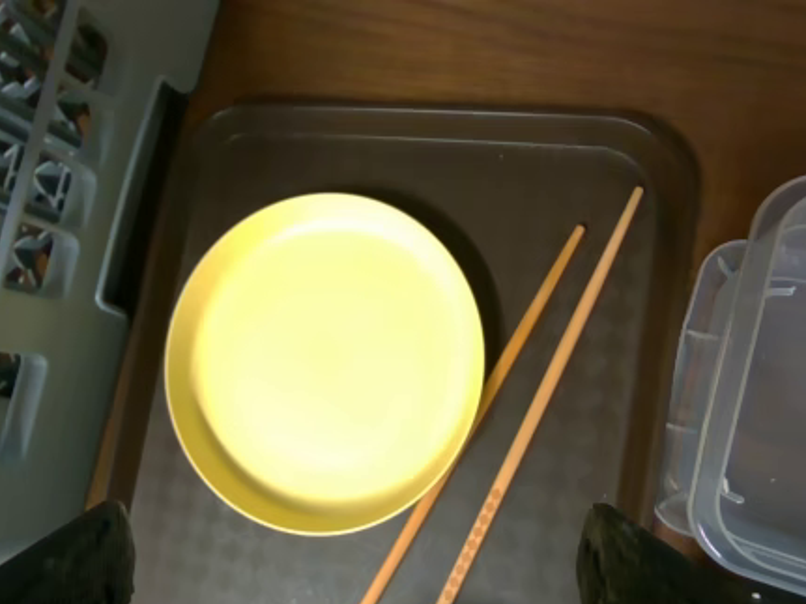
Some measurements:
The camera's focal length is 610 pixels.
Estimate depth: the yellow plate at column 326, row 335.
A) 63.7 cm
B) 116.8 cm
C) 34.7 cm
C

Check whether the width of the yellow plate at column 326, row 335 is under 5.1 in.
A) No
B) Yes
A

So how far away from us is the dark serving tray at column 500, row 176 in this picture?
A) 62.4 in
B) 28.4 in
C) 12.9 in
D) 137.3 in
C

